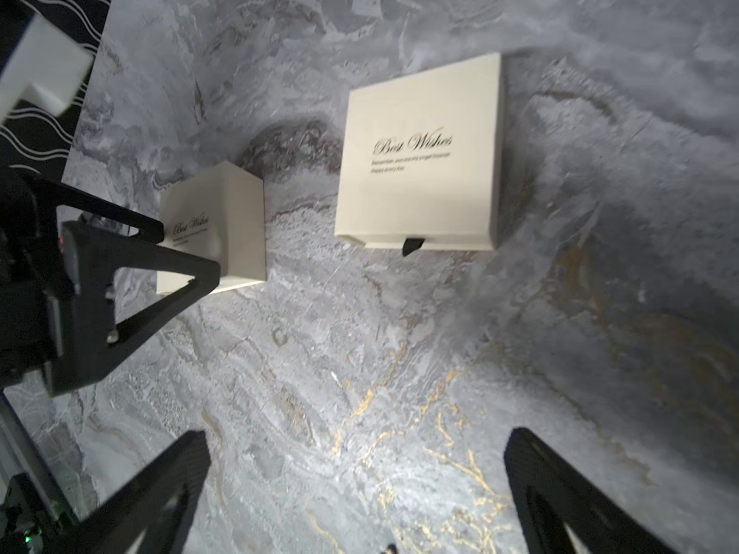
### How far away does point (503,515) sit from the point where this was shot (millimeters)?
It's about 149 millimeters away.

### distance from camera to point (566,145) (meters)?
About 0.157 meters.

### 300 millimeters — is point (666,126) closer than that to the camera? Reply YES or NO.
YES.

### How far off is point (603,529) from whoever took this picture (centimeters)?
Estimated at 6.2 centimeters.

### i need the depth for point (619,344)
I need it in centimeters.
About 13.9 centimeters.

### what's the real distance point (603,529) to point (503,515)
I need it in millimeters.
Looks like 106 millimeters.

